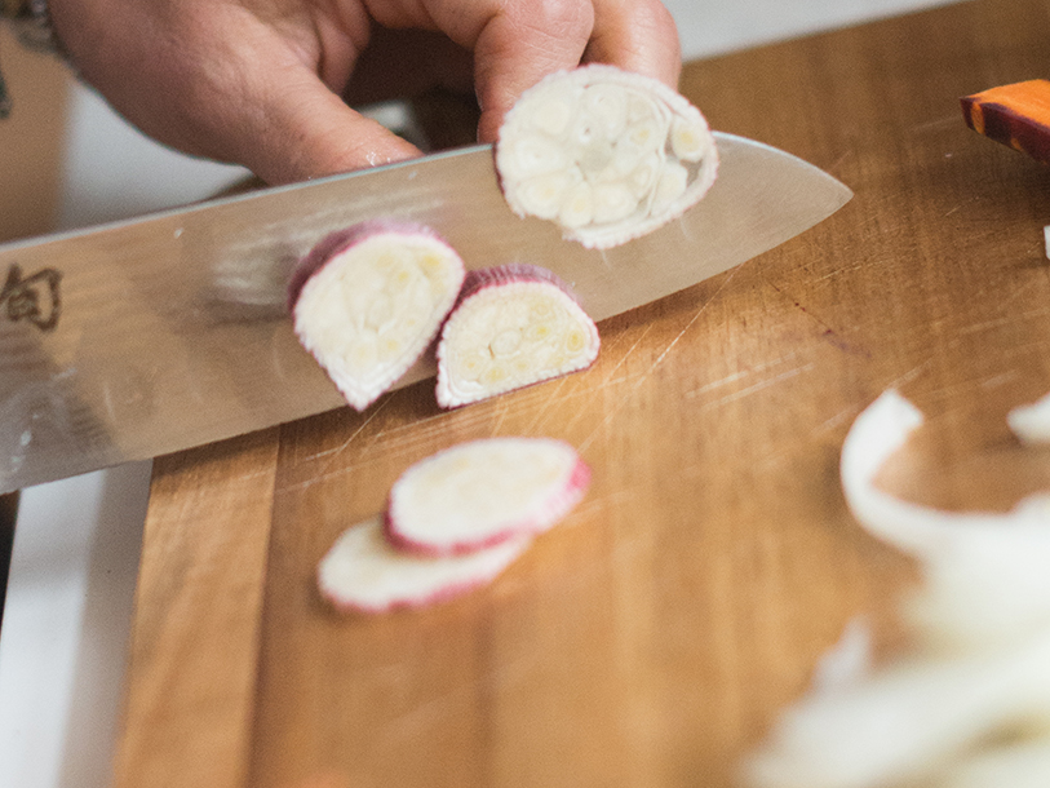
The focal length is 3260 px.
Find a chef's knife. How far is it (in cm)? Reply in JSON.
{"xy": [224, 308], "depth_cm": 60.8}
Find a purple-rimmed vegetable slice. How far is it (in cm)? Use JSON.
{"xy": [603, 155], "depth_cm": 61.1}
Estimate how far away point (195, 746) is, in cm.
53.6
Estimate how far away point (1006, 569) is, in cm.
49.3
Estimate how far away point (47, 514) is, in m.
0.624
